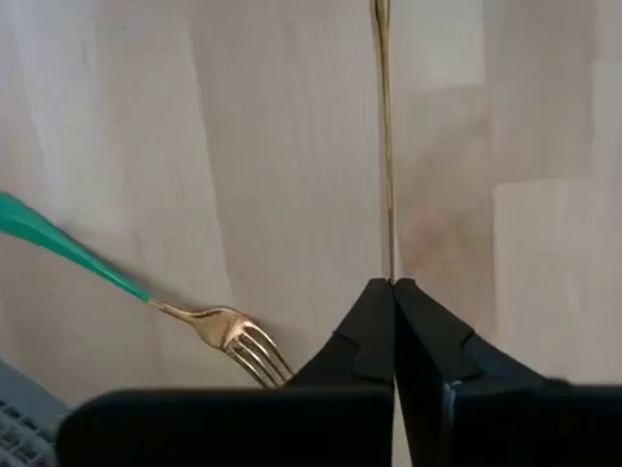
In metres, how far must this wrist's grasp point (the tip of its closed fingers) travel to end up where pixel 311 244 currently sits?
0.112

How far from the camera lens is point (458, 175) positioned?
7.74 inches

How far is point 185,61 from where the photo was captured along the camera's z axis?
21.3 centimetres

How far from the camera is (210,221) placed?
8.87 inches

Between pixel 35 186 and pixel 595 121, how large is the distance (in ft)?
0.936

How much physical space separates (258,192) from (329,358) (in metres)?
0.159

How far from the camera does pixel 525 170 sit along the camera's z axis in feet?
0.623

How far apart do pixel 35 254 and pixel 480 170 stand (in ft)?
0.798

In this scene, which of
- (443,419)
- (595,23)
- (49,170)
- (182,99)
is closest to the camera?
(443,419)

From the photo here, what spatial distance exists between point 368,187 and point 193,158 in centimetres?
9.0

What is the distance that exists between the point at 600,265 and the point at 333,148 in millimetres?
141

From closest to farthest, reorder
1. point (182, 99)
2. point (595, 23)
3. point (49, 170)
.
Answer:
point (595, 23), point (182, 99), point (49, 170)

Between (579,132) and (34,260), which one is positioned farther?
(34,260)

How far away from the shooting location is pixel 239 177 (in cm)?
21.8

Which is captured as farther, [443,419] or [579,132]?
[579,132]

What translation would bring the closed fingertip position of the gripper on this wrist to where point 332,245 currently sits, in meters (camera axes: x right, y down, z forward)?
(-0.010, -0.012, 0.107)

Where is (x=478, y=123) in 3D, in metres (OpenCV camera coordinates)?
(0.079, -0.051, 0.190)

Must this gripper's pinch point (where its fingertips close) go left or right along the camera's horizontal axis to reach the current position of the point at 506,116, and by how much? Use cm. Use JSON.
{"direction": "right", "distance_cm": 7.0}

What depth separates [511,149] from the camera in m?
0.189

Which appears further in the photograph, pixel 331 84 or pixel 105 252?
pixel 105 252

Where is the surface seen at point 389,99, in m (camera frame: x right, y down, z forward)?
(0.037, -0.063, 0.197)

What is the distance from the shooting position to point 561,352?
20.1cm

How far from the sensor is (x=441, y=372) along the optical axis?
61mm

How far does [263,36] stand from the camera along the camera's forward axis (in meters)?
0.203

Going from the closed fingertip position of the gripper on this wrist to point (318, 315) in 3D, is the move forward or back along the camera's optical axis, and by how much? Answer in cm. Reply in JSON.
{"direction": "forward", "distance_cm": 11.5}

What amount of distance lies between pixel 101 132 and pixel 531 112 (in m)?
0.214

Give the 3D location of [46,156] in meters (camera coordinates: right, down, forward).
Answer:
(-0.140, -0.041, 0.237)
